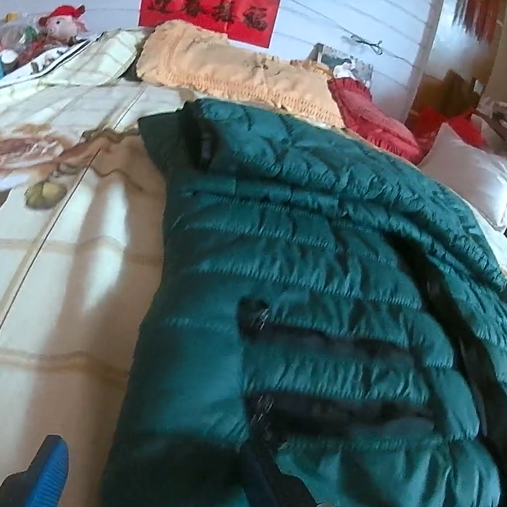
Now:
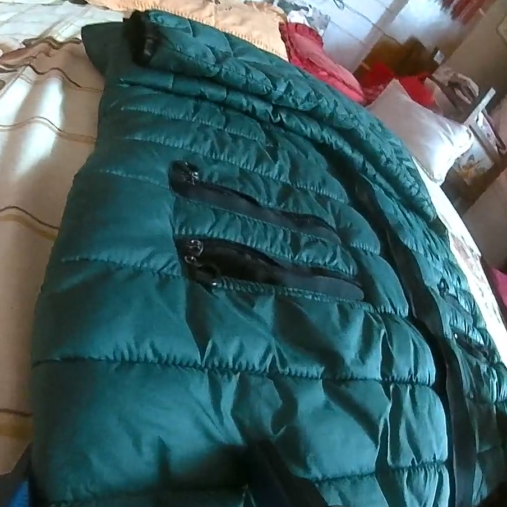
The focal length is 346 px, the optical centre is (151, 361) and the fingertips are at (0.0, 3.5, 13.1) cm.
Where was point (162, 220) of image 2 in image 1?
[231, 380]
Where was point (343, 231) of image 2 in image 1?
[415, 350]
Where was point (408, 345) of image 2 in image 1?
[473, 476]
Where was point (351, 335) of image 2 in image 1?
[415, 482]
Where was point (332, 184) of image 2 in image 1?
[404, 287]
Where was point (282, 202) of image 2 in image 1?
[354, 326]
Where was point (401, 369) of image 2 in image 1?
[463, 505]
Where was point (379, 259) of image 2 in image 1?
[452, 374]
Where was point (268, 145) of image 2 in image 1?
[338, 251]
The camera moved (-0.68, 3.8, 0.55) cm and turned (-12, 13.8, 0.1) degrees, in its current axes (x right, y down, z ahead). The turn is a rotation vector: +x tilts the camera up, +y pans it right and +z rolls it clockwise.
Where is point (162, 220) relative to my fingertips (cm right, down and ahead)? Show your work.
In image 1: (231, 380)
Lens distortion: too large to triangulate
Depth ≈ 14.2 cm
Right of the camera ≈ 0.5 cm
Down from the camera ≈ -6.2 cm
Offset = (right, down, depth) − fingertips = (0.5, -6.2, 14.2) − (0.0, 3.5, 13.1) = (0.5, -9.7, 1.1) cm
Between the fingers? no
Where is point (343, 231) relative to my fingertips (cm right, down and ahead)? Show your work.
In image 1: (415, 350)
Lens distortion: too large to triangulate
Depth ≈ 18.2 cm
Right of the camera ≈ 12.1 cm
Down from the camera ≈ -8.2 cm
Offset = (right, down, depth) − fingertips = (12.1, -8.2, 18.2) − (0.0, 3.5, 13.1) = (12.1, -11.7, 5.1) cm
Between the fingers? no
